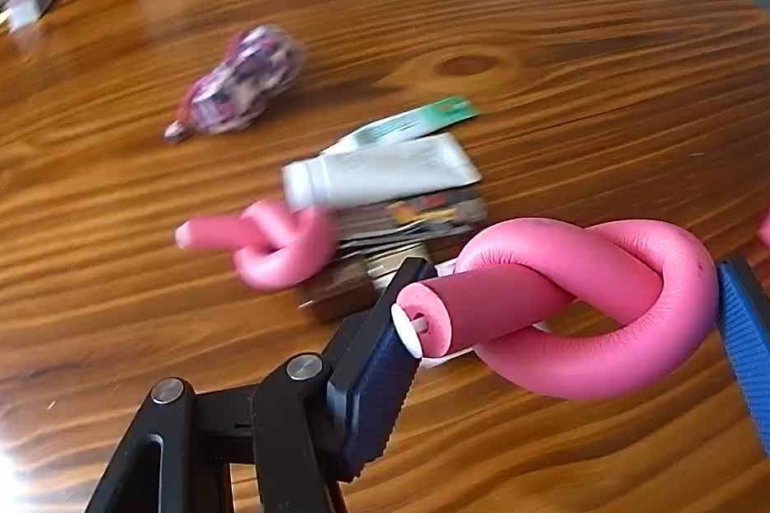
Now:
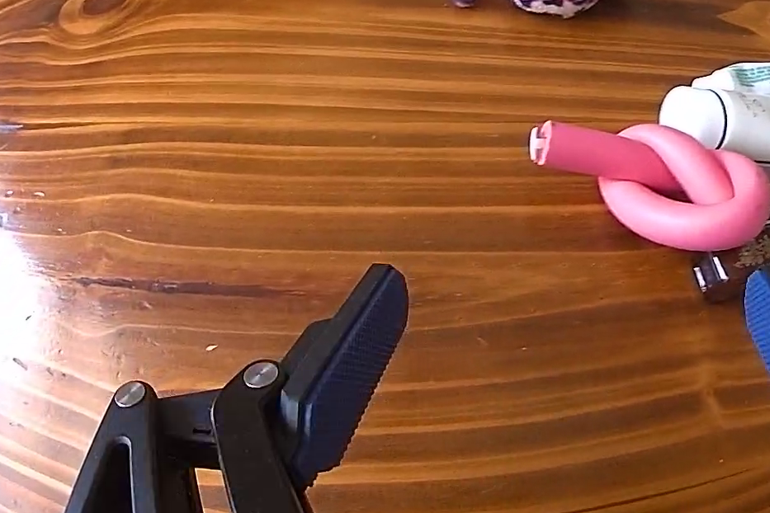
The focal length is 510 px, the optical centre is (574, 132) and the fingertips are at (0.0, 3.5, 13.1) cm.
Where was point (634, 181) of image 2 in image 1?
[250, 246]
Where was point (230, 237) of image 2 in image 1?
[55, 335]
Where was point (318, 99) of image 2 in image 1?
[95, 235]
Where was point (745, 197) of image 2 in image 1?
[298, 242]
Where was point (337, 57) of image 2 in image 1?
[106, 202]
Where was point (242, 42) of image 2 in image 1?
[52, 206]
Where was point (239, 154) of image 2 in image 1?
[55, 283]
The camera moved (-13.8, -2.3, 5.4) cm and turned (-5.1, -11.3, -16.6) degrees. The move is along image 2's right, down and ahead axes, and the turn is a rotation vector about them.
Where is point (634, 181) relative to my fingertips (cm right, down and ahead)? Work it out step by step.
Match in image 1: (250, 246)
Lens distortion: too large to triangulate
Estimated depth ≈ 17.7 cm
Right of the camera = (x − centre x) × depth / focal length = (634 − 574) × 17.7 / 510 = 2.1 cm
Down from the camera = (y − centre y) × depth / focal length = (181 − 132) × 17.7 / 510 = 1.7 cm
Offset = (right, down, depth) − fingertips = (2.1, 1.7, 17.7) − (0.0, 3.5, 13.1) = (2.1, -1.8, 4.6) cm
Between the fingers? no
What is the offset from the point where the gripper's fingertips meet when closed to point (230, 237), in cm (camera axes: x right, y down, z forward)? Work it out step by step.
Match in image 1: (55, 335)
Lens distortion: too large to triangulate
Estimated depth ≈ 14.8 cm
Right of the camera ≈ -12.2 cm
Down from the camera ≈ 3.7 cm
Offset = (right, down, depth) − fingertips = (-12.2, 3.7, 14.8) − (0.0, 3.5, 13.1) = (-12.2, 0.2, 1.7) cm
Between the fingers? no
